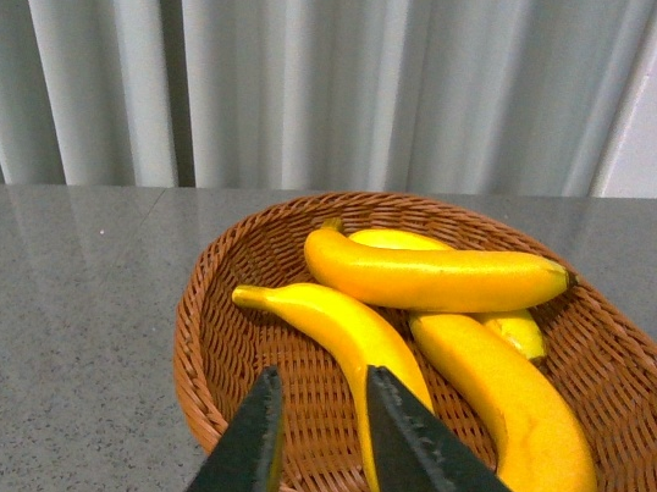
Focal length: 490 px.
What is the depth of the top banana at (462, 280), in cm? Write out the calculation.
Real size ~ 17.0 cm
Edge pixels: (304, 253), (553, 296)
Size in pixels = sqrt((553 - 304)**2 + (296 - 253)**2) = 253 px
Depth = focal length * real size / size in pixels = 490 * 17.0 / 253 = 32.9 cm
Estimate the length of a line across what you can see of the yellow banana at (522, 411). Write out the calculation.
Real size ~ 3.9 cm
Edge pixels: (490, 432), (555, 391)
Size in pixels = sqrt((555 - 490)**2 + (432 - 391)**2) = 77 px
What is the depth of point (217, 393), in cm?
26.2
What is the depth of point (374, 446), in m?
0.090
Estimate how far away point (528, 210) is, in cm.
59.8
